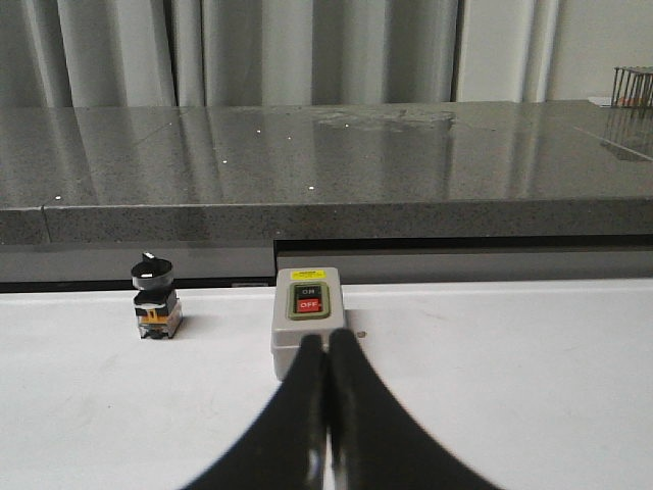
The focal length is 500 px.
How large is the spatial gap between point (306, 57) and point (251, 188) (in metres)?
0.56

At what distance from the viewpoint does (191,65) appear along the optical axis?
3.268ft

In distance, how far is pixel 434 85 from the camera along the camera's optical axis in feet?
3.48

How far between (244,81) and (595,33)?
71.6 centimetres

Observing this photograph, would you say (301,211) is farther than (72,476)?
Yes

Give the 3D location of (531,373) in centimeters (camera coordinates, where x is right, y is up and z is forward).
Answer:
(16.6, -11.2, 40.5)

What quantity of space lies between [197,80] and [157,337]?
0.69 m

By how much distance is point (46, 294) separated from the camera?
0.53 meters

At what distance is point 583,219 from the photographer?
0.50 m

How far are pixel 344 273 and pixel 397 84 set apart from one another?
2.054 ft

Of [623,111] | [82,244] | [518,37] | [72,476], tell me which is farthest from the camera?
[518,37]

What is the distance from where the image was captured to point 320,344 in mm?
107

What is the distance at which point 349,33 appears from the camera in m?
1.04

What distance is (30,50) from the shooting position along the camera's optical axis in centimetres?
101.1

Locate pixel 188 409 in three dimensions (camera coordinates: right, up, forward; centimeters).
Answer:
(-9.9, -13.0, 37.2)

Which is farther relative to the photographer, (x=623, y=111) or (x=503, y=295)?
(x=623, y=111)

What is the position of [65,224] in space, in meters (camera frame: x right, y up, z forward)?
(-0.253, 0.009, 0.499)

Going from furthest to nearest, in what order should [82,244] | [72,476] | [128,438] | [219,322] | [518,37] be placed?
[518,37] → [82,244] → [219,322] → [128,438] → [72,476]

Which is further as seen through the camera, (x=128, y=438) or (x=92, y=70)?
(x=92, y=70)

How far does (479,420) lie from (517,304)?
0.576 ft

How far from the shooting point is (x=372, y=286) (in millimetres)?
541

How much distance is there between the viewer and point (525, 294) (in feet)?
1.71

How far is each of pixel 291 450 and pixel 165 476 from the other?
29.5cm
